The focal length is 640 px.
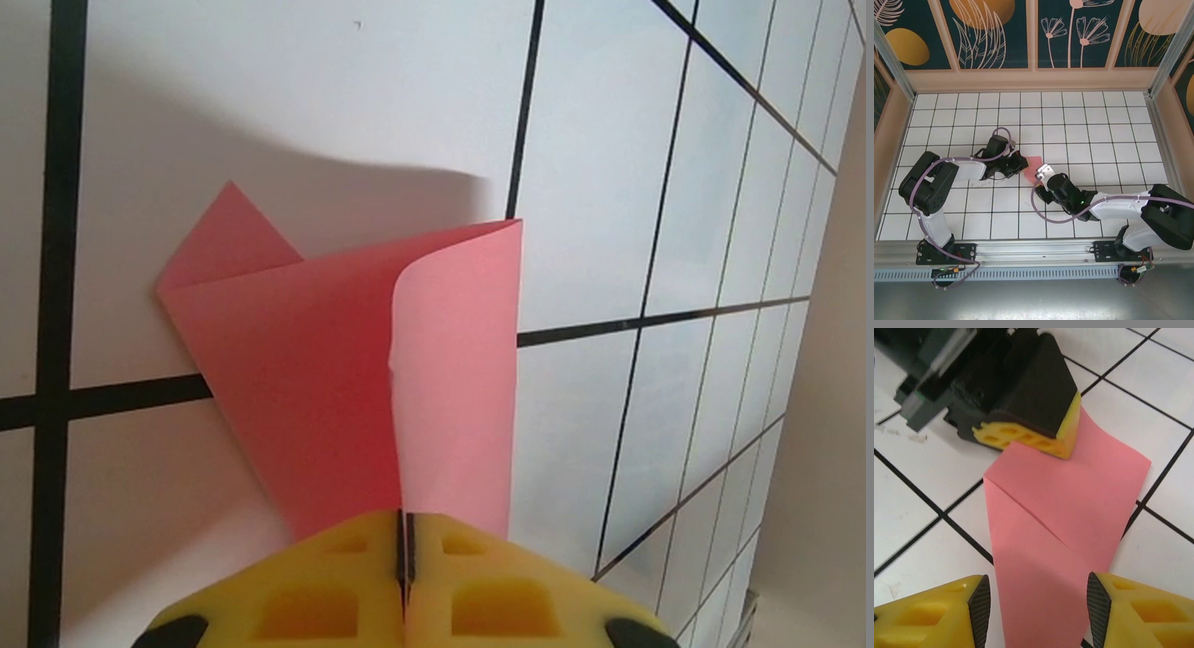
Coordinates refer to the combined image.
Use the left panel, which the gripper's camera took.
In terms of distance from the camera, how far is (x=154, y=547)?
0.092 m

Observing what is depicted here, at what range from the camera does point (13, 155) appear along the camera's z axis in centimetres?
6.7

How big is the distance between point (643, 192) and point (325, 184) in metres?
0.140

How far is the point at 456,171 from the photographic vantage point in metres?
0.131

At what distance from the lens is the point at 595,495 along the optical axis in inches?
9.14

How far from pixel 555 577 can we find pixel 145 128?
0.239ft

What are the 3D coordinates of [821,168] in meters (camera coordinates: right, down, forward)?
(0.277, -0.112, 0.469)

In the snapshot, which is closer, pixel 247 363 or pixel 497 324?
pixel 247 363

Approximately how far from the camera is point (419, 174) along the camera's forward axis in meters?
0.122

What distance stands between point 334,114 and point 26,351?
5.7cm

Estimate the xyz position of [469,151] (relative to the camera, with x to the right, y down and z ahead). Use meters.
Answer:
(0.007, -0.036, 0.133)

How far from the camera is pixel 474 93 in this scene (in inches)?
5.13

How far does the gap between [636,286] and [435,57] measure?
5.17 inches

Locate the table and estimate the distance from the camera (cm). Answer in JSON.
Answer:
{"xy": [139, 324], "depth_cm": 8.3}

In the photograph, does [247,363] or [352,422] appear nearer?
[247,363]

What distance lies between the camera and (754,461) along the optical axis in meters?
0.487

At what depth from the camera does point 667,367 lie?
271 millimetres

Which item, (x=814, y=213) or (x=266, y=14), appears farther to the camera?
(x=814, y=213)
